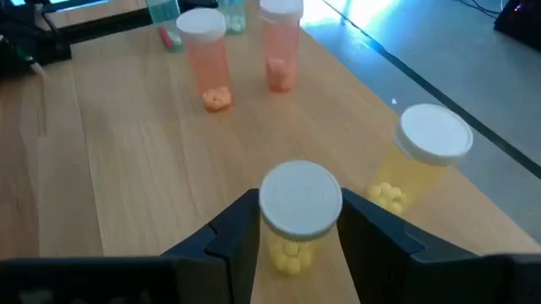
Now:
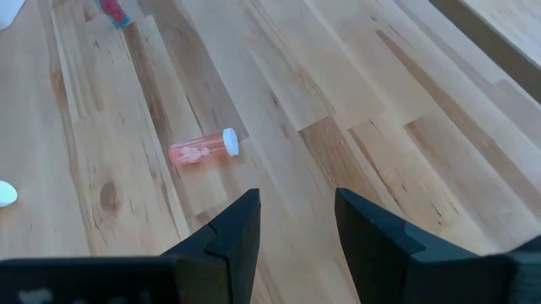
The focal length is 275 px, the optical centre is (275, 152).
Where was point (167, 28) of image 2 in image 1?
[6, 199]
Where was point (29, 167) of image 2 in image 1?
out of view
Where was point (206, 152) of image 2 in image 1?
out of view
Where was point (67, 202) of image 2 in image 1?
out of view
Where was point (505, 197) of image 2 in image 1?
out of view
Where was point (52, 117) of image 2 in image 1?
out of view
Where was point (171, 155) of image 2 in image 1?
out of view
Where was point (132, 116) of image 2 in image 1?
out of view
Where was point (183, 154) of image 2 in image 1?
out of view
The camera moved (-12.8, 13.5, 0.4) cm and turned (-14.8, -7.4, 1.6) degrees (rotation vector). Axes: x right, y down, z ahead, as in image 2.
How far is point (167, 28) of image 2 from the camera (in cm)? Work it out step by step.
Match in image 1: (6, 199)
Lens distortion: small
Without the rotation = (6, 199) rotated by (14.8, 7.4, -1.6) degrees = (71, 132)
Shift in y = 132 − 28 = 104 px
Pixels from centre = 132 − 152 = -20 px
Depth = (focal length × move down − pixels from centre × move ahead) / shift = (275 × 13.5 − (-20) × 0.4) / 104 = (3712.5 − (-8)) / 104 = 3720.5 / 104 = 35.8 cm
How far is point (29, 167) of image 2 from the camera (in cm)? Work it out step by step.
Match in image 1: out of view, so can't triangulate
Estimated depth ≈ 29.5 cm
